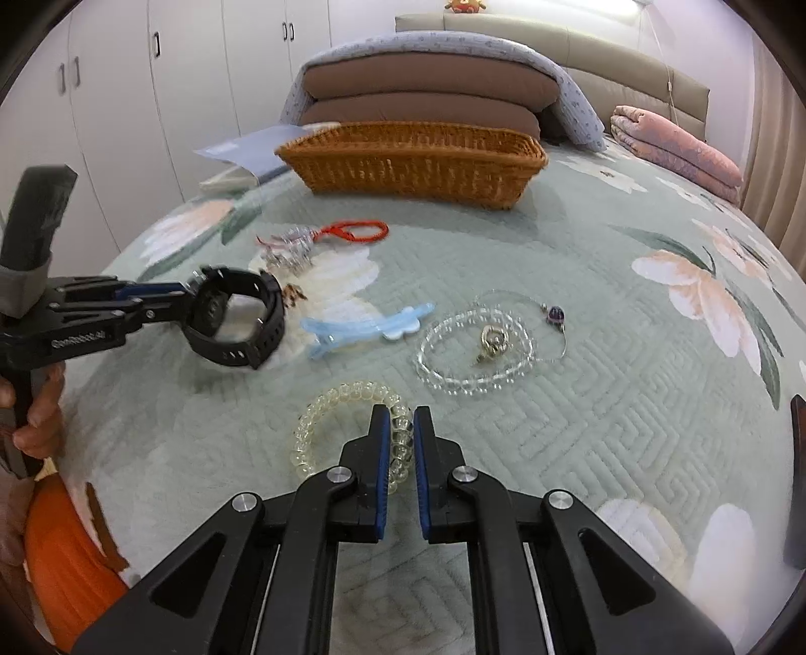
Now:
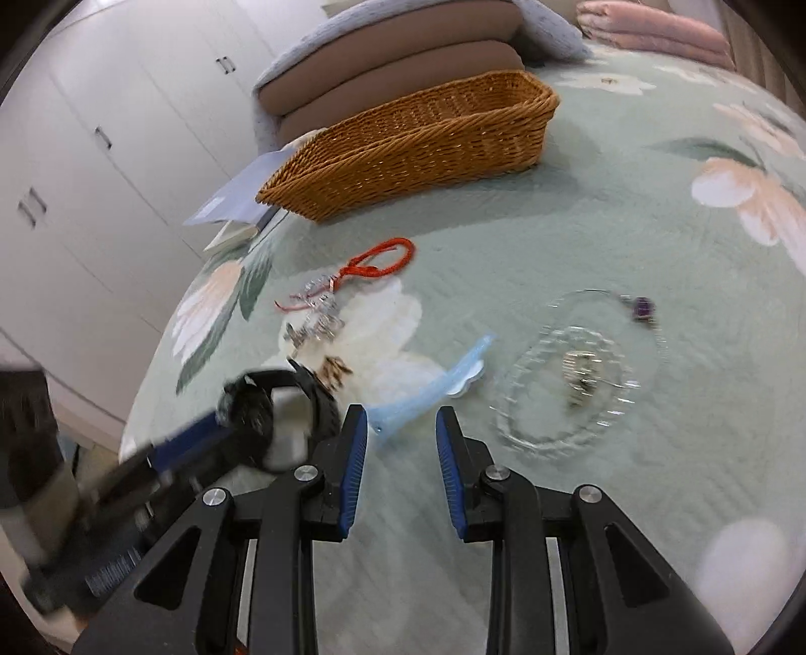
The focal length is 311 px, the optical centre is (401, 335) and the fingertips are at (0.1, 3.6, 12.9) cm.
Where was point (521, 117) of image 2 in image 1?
[511, 164]
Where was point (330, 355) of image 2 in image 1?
[293, 283]
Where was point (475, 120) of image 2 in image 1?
[474, 154]
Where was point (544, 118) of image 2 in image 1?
[529, 172]
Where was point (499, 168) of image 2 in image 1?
[479, 200]
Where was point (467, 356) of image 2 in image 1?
[406, 312]
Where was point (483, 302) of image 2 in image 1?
[430, 280]
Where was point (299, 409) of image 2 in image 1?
[251, 314]
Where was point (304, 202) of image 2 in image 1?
[311, 169]
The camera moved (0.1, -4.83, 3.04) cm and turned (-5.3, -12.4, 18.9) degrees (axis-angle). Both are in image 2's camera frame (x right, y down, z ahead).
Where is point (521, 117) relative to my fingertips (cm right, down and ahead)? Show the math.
Match in image 1: (511, 164)
Lens distortion: too large to triangulate
Depth ≈ 15.8 cm
Right of the camera ≈ 8.1 cm
Down from the camera ≈ -14.7 cm
From the fingertips = (right, down, depth) − fingertips = (8.1, -14.7, 15.8) − (0.1, 3.6, 12.9) = (8.0, -18.3, 2.9) cm
Between the fingers? no
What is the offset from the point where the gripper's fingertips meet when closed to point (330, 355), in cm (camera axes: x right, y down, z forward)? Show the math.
Match in image 1: (293, 283)
Lens distortion: small
Corrected for the turn = (293, 283) rotated by (5.3, 12.4, -18.9) degrees = (347, 283)
Parallax in y = 283 − 355 = -72 px
Pixels from centre = 283 − 335 = -52 px
Depth = (focal length × move down − pixels from centre × move ahead) / parallax = (311 × (-4.83) − (-52) × 3.04) / (-72) = (-1502.13 − (-158.08)) / (-72) = -1344.05 / (-72) = 18.7 cm
Right of the camera = (x − centre x) × depth / focal length = (330 − 401) × 18.7 / 311 = -4.3 cm
Down from the camera = (y − centre y) × depth / focal length = (355 − 335) × 18.7 / 311 = 1.2 cm
From the fingertips = (right, down, depth) − fingertips = (-4.3, 1.2, 18.7) − (0.1, 3.6, 12.9) = (-4.4, -2.4, 5.8) cm
Between the fingers? no
